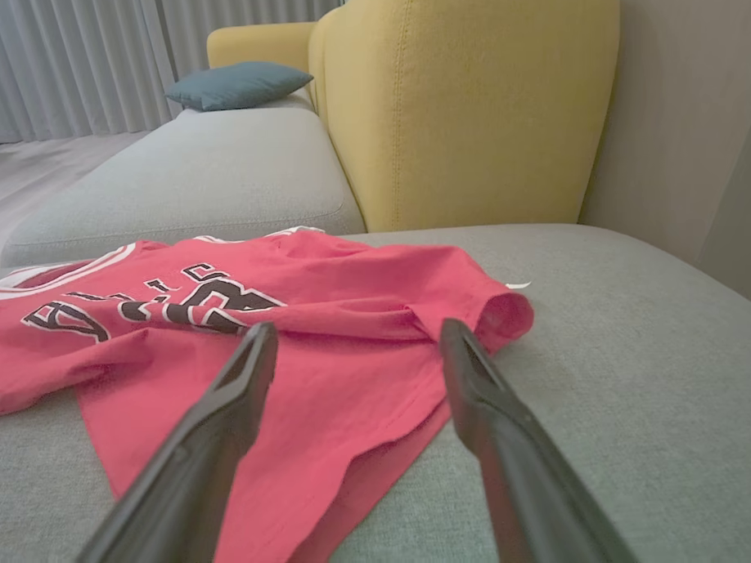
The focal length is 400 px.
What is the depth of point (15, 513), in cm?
17.6
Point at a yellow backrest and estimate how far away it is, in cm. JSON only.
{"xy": [462, 61], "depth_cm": 46.1}
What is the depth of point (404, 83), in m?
0.481
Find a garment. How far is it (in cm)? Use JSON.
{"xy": [117, 324], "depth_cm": 25.2}
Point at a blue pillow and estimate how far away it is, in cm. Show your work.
Location: (240, 86)
Edges: (172, 100), (306, 72)
Size in the image = √((306 − 172)² + (100 − 72)²) = 137 px
Physical size ≈ 56.2 cm
Distance = focal length × physical size ÷ size in the image = 400 × 56.2 ÷ 137 = 164.1 cm
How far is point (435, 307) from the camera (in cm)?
25.3
